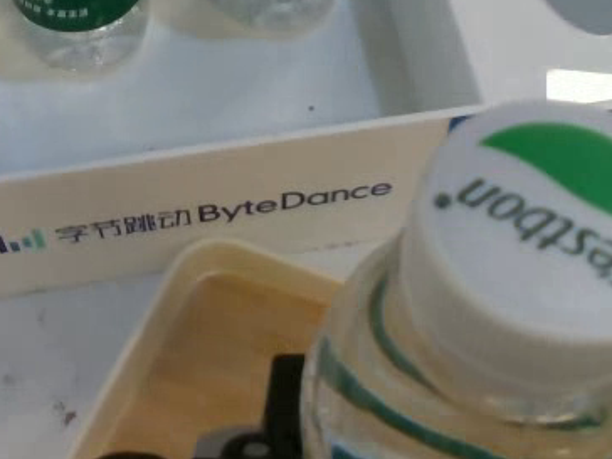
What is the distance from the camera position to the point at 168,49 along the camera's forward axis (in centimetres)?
46.9

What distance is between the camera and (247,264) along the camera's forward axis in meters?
0.402

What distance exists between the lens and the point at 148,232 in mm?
385

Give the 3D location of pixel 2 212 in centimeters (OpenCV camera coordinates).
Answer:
(-10.7, -0.6, 35.4)

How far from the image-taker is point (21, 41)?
18.43 inches

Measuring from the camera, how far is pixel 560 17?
0.387 meters

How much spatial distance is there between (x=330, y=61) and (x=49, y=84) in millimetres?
128

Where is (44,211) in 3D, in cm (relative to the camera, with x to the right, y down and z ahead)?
(-9.3, -0.7, 36.0)

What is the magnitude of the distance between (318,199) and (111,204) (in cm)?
7.8

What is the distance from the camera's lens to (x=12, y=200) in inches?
13.77

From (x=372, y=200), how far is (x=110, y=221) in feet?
0.331

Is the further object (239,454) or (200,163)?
(200,163)

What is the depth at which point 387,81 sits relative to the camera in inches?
18.11

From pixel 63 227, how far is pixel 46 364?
0.191 ft

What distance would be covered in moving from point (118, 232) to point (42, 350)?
0.189 feet

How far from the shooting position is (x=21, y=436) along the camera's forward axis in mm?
376

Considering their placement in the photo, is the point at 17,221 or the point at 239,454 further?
the point at 17,221

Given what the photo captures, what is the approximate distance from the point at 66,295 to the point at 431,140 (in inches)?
6.23

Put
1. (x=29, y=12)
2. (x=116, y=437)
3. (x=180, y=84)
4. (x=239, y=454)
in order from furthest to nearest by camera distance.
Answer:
1. (x=180, y=84)
2. (x=29, y=12)
3. (x=116, y=437)
4. (x=239, y=454)

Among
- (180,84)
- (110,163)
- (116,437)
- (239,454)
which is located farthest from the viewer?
(180,84)

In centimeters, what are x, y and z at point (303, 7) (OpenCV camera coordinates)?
(-0.1, -10.1, 46.1)

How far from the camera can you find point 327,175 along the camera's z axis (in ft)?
1.226
